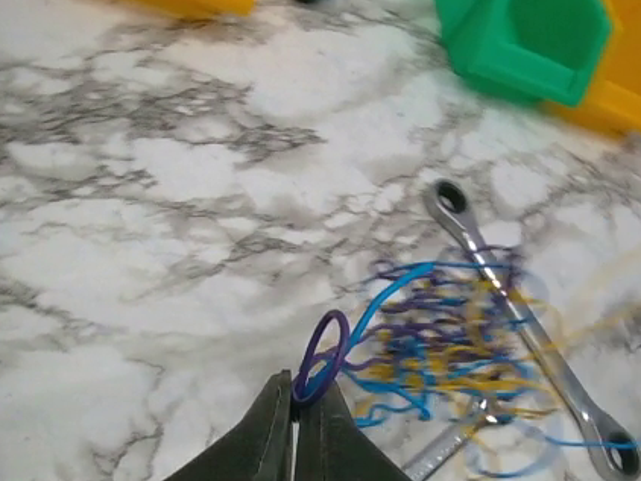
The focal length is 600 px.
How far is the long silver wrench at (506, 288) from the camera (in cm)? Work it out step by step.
Physical span ≈ 23.0 cm
Opposite edges: (437, 182), (631, 479)
Span in the image = sqrt((631 - 437)^2 + (479 - 182)^2) = 355 px
Depth = focal length * physical span / span in the image = 600 * 23.0 / 355 = 38.9 cm
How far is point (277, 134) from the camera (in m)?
0.367
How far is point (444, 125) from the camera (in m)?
0.453
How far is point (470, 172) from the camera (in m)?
0.442
